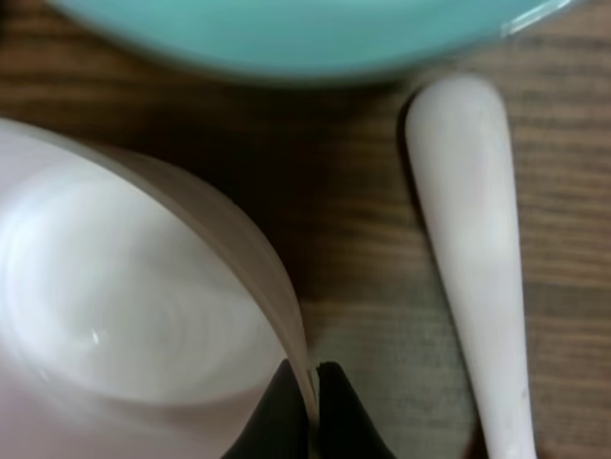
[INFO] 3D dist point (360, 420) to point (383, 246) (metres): 0.051
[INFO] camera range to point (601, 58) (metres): 0.088
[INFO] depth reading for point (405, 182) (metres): 0.102
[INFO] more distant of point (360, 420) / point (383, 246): point (383, 246)
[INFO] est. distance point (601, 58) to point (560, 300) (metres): 0.058
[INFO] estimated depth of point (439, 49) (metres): 0.092
